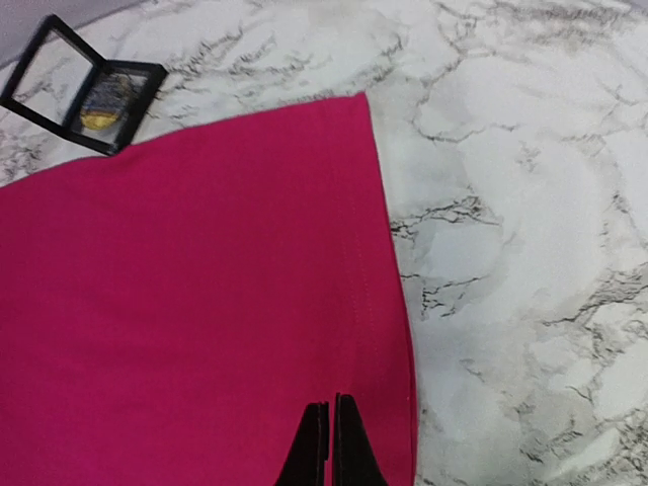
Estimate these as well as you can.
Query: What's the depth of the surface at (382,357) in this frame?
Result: The surface at (382,357) lies at roughly 5.9 inches from the camera.
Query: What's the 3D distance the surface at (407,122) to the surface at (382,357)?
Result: The 3D distance between the surface at (407,122) and the surface at (382,357) comes to 4.5 inches.
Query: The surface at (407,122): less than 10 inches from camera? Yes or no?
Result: yes
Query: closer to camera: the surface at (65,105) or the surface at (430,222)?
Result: Of the surface at (65,105) and the surface at (430,222), the shallower in depth is the surface at (430,222).
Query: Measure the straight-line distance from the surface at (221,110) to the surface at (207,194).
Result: distance from the surface at (221,110) to the surface at (207,194) is roughly 2.1 inches
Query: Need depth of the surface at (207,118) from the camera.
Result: In camera coordinates, the surface at (207,118) has a depth of 7.5 inches.
